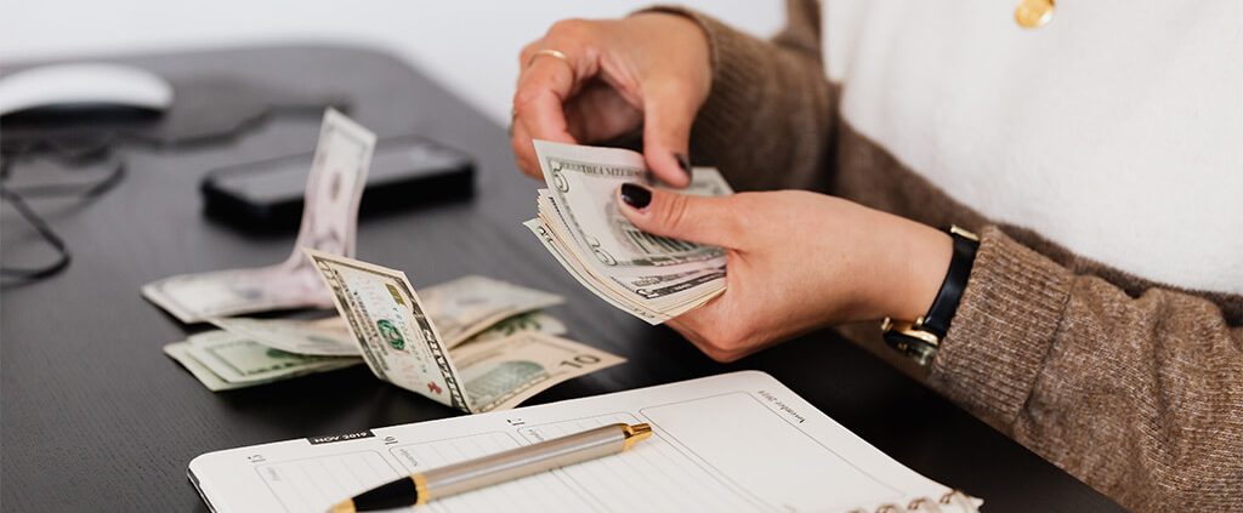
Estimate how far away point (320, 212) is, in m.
0.942
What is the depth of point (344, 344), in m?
0.832
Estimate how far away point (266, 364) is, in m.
0.806
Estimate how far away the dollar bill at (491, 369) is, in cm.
76.0
